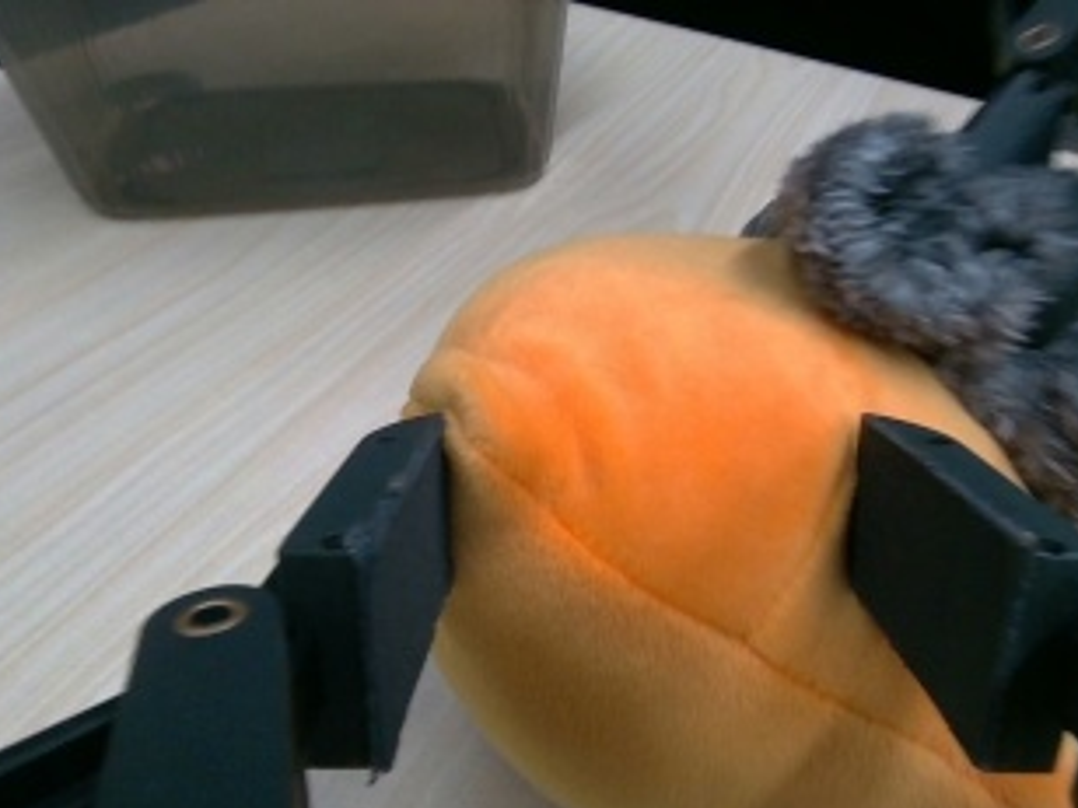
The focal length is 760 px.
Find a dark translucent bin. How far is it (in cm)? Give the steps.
Position in the image: (215, 106)
Edge pixels: (29, 108), (551, 108)
Apparent size = 551 - 29 = 522 px
Real size: about 19.2 cm
Distance = focal length * real size / apparent size = 760 * 19.2 / 522 = 28.0 cm
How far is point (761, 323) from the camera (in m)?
0.10
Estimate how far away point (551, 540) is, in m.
0.09
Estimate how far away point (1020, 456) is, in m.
0.12
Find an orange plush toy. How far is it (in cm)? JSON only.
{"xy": [649, 379], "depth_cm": 9.2}
